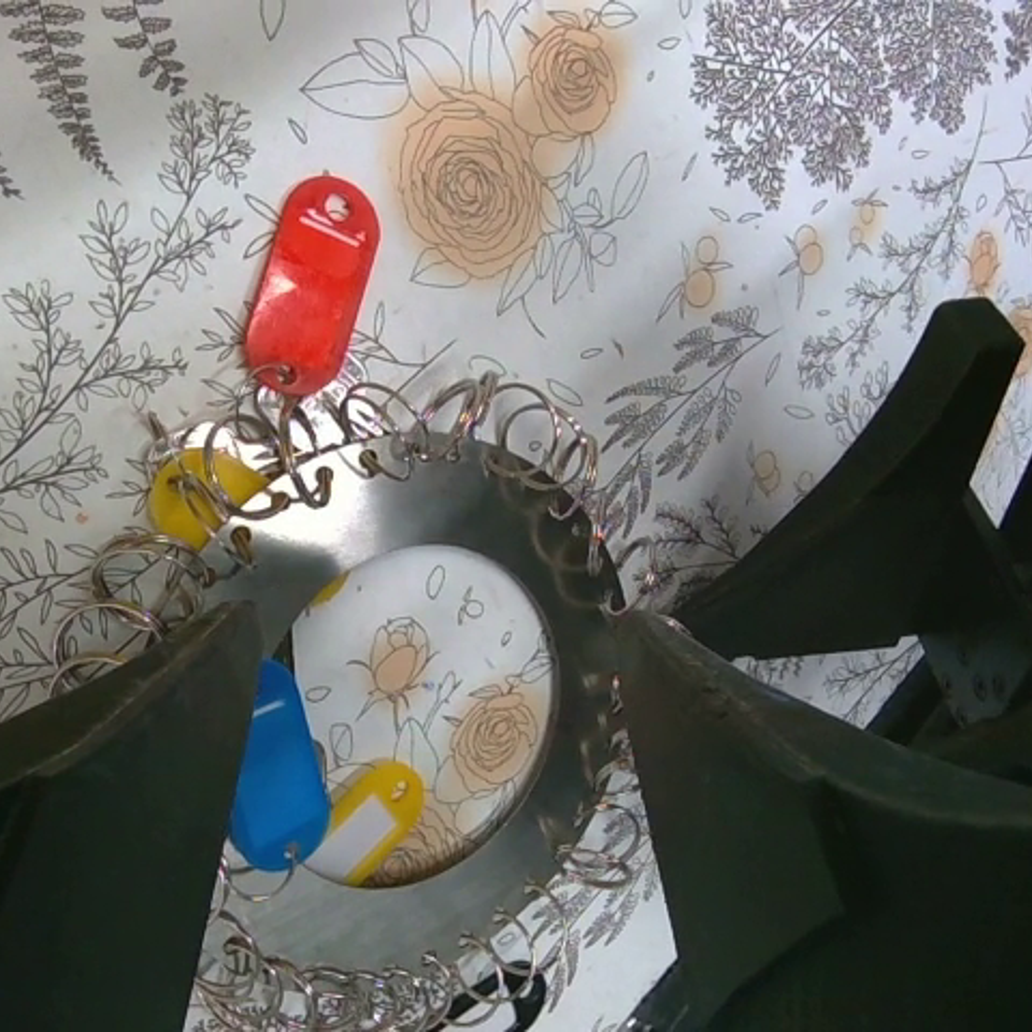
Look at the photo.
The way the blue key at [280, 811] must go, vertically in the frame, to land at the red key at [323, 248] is up.
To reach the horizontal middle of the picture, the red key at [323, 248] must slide right.
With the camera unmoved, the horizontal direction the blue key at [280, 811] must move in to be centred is right.
